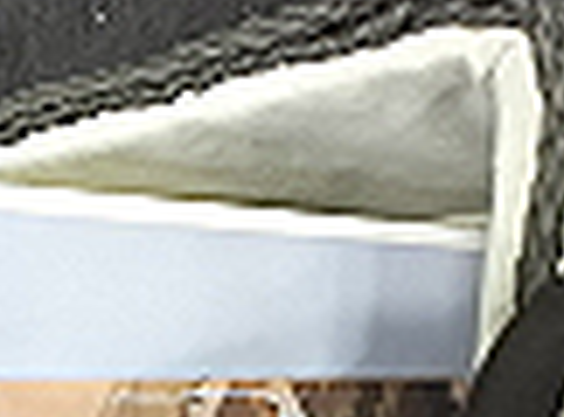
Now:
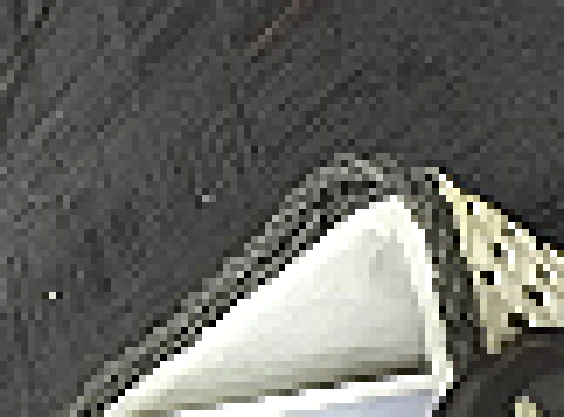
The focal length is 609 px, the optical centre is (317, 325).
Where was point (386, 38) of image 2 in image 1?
out of view
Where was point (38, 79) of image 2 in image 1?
out of view
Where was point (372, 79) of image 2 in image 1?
out of view
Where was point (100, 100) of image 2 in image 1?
out of view
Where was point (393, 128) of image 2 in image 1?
out of view
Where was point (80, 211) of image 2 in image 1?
out of view
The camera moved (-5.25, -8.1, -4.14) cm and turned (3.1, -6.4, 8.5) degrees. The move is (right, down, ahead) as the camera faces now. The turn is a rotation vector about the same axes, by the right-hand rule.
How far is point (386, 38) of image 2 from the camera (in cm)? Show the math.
Match in image 1: out of view, so can't triangulate
Estimated depth: about 45.1 cm
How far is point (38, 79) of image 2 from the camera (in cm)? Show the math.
Match in image 1: out of view, so can't triangulate
Estimated depth: about 78.5 cm
